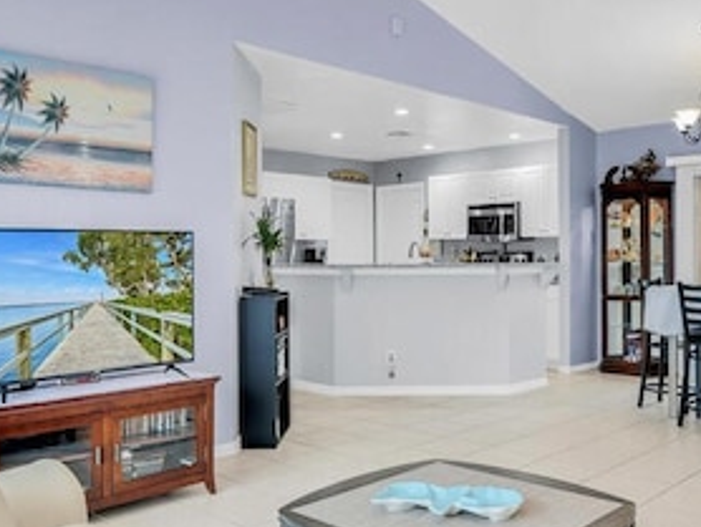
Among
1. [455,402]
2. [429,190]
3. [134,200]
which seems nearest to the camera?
[134,200]

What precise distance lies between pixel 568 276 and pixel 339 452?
12.3 feet

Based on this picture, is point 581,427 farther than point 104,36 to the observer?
Yes

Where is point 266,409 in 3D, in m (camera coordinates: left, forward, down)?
(0.49, 4.51, 0.86)

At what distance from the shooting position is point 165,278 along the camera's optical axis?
3964 millimetres

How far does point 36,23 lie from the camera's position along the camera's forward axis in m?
3.63

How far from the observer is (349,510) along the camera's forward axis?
6.74 feet

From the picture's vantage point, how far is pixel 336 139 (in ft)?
26.1

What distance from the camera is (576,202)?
24.5 ft

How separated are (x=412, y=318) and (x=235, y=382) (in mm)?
2205

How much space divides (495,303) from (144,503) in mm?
3509

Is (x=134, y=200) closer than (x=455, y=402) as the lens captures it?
Yes

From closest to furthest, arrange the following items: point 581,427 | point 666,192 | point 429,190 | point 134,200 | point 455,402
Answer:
point 134,200, point 581,427, point 455,402, point 666,192, point 429,190

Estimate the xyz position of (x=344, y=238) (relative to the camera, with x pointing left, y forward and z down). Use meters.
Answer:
(0.06, 9.35, -0.31)

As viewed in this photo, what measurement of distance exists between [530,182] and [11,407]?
6.29 metres

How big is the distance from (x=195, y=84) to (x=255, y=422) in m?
1.97

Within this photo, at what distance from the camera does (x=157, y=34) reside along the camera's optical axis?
13.3ft

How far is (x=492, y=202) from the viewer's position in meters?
8.52

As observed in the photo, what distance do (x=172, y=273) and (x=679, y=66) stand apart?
14.6 ft

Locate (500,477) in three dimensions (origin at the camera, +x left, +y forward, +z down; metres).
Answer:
(-0.47, 2.38, 0.67)

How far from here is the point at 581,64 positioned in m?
6.32

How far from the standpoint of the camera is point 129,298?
3.81 meters

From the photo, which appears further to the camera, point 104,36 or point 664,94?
point 664,94
